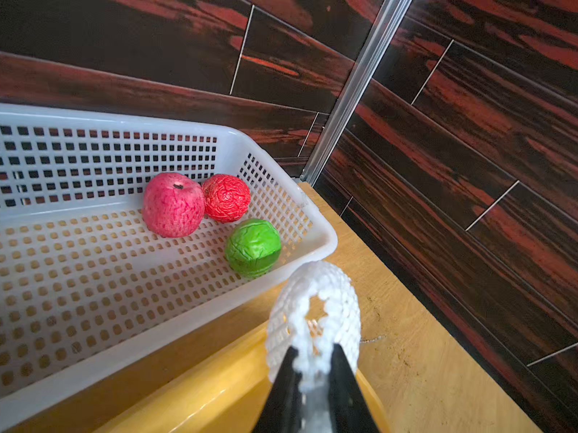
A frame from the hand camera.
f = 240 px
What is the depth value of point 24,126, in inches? 9.8in.
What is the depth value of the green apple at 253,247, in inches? 11.6in.
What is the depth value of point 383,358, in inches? 13.4in.
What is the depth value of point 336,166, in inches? 23.8in.
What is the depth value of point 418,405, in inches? 12.2in.
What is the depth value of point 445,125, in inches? 16.8in.
